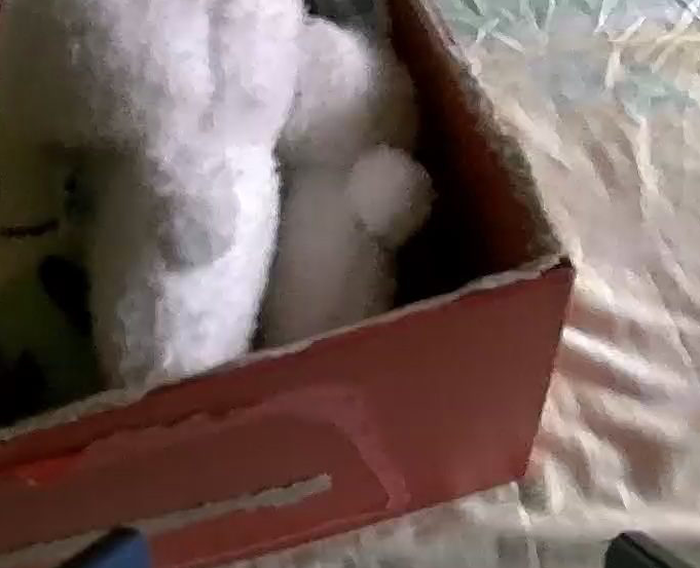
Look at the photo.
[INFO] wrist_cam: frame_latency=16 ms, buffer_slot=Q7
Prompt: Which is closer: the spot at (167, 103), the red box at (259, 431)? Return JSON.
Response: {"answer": "spot at (167, 103)"}

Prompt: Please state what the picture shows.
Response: The picture shows an open box containing soft, fluffy white items, resting on a pale, wrinkled surface.

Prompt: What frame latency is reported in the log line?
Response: The reported frame latency is 16 ms.

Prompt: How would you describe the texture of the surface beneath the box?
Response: The surface appears wrinkled and creased.

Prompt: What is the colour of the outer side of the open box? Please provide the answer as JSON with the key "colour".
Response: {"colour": "red"}

